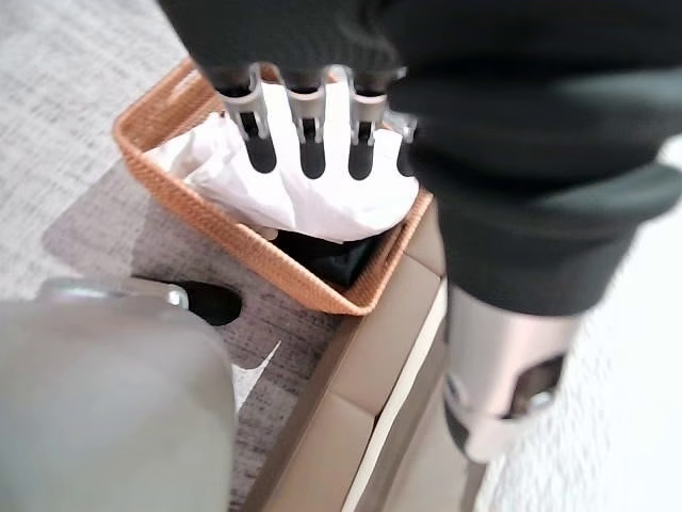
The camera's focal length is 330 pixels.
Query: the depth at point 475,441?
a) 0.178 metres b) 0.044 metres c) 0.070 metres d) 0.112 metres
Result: d) 0.112 metres
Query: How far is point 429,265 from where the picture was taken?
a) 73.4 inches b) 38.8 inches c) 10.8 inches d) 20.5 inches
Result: d) 20.5 inches
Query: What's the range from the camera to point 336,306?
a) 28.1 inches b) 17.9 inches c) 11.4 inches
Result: b) 17.9 inches
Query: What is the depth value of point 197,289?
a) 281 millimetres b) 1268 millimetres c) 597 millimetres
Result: c) 597 millimetres
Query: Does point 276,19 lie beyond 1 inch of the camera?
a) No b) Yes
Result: b) Yes
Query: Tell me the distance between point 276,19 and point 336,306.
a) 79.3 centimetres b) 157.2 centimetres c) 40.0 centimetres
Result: c) 40.0 centimetres
